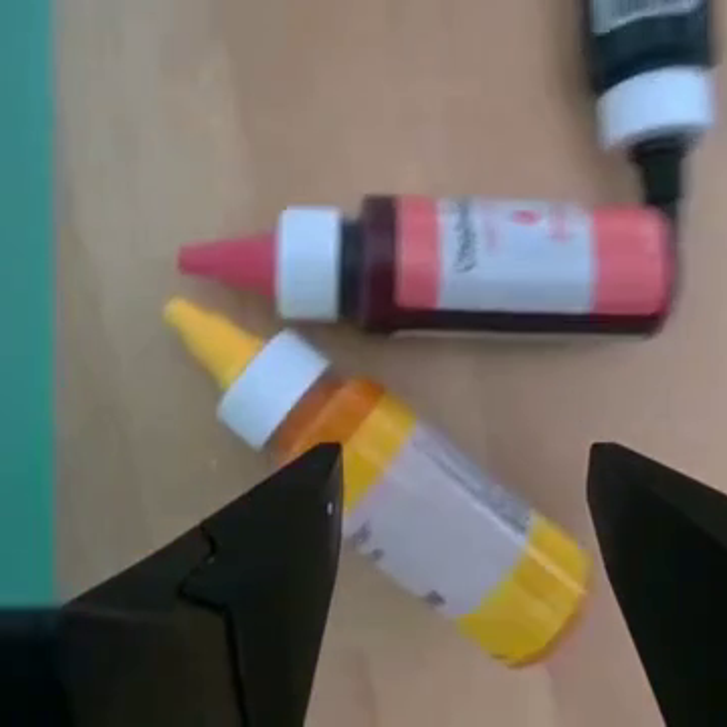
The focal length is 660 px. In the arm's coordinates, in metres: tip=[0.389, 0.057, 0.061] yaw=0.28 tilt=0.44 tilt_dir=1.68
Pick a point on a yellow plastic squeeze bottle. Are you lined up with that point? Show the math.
Yellow plastic squeeze bottle: pixel (388, 503)
Spot straight below the gripper: (446, 452)
Offset right in the image ≈ -0.014 m
Offset up in the image ≈ -0.012 m
Image right, in the arm's axes = (cos(yaw), sin(yaw)) = (cos(0.28), sin(0.28)) = (0.961, 0.276)
Image up, in the arm's axes = (-sin(yaw), cos(yaw)) = (-0.276, 0.961)
Move = offset right × image right + offset up × image up = -0.014 × (0.961, 0.276) + (-0.012) × (-0.276, 0.961) = (-0.010, -0.015) m
New position = tip + move = (0.389, 0.057) + (-0.010, -0.015) = (0.379, 0.042) m
Length of the move = √((-0.010)² + (-0.015)²) = 0.018 m
Lined up (within 0.02 m)? 0.018 < 0.02, so yes
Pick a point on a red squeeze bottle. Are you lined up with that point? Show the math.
Red squeeze bottle: pixel (479, 263)
Spot straight below the gripper: (446, 452)
Offset right in the image ≈ 0.007 m
Offset up in the image ≈ 0.044 m
Image right, in the arm's axes = (cos(yaw), sin(yaw)) = (cos(0.28), sin(0.28)) = (0.961, 0.276)
Image up, in the arm's axes = (-sin(yaw), cos(yaw)) = (-0.276, 0.961)
Move = offset right × image right + offset up × image up = 0.007 × (0.961, 0.276) + 0.044 × (-0.276, 0.961) = (-0.005, 0.044) m
New position = tip + move = (0.389, 0.057) + (-0.005, 0.044) = (0.384, 0.101) m
Length of the move = √((-0.005)² + 0.044²) = 0.044 m
Lined up (within 0.02 m)? 0.044 ≥ 0.02, so no
